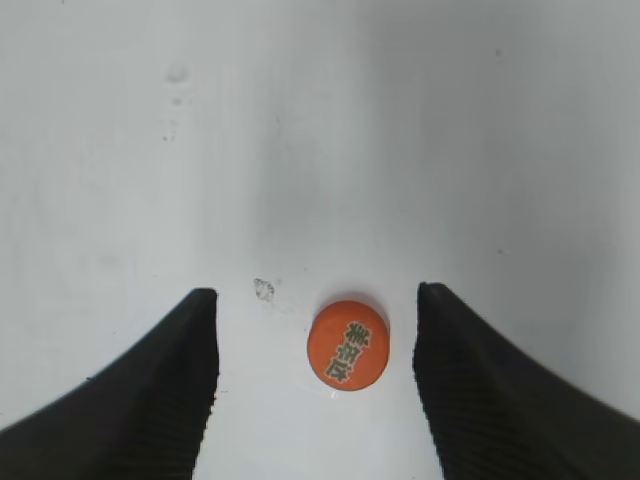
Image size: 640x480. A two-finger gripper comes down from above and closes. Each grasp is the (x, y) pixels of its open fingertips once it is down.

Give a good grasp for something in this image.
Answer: [[279, 327], [421, 355]]

